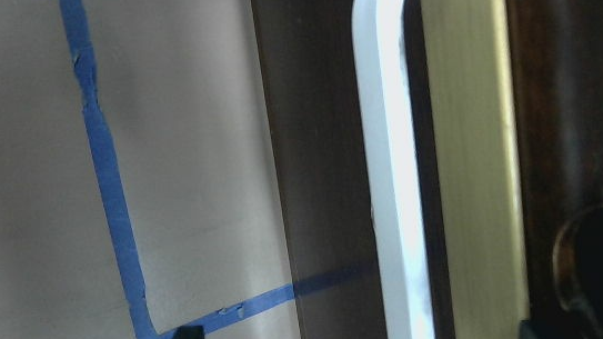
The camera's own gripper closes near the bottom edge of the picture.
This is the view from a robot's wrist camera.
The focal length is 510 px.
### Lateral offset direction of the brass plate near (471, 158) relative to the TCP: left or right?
Right

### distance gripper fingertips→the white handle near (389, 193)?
0.054 meters

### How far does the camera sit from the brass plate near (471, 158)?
0.142 meters

